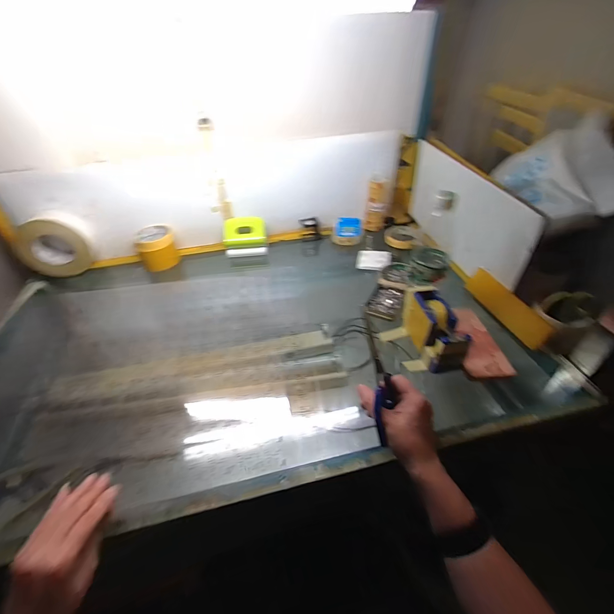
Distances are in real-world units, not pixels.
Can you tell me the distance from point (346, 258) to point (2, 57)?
789 mm

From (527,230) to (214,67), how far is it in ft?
2.538

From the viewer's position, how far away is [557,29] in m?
0.649

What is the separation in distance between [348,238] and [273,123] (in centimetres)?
36.7

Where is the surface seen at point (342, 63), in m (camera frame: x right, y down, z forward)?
(0.086, -0.582, 0.776)

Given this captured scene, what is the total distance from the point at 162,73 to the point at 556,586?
57.65 inches

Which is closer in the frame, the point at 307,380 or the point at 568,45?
the point at 307,380

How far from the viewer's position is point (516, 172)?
0.656m

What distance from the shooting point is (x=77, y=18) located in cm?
62.6

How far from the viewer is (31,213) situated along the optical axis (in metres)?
0.715

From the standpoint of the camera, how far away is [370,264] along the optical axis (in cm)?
74.3

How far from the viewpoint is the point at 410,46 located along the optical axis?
2.366 ft

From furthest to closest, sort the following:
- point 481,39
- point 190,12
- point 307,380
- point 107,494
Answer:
1. point 481,39
2. point 190,12
3. point 307,380
4. point 107,494

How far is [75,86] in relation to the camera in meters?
0.670

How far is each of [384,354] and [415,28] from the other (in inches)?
28.85

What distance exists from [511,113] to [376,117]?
31.1cm

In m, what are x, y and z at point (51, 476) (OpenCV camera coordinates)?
(-0.467, 0.310, 0.594)

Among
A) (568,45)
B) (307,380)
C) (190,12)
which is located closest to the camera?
(307,380)

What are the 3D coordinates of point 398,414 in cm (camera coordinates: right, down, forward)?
(11.4, 13.3, 40.3)

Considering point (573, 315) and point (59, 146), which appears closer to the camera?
point (573, 315)

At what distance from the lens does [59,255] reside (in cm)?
75.4

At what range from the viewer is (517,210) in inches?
21.14

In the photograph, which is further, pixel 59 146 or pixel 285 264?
pixel 285 264
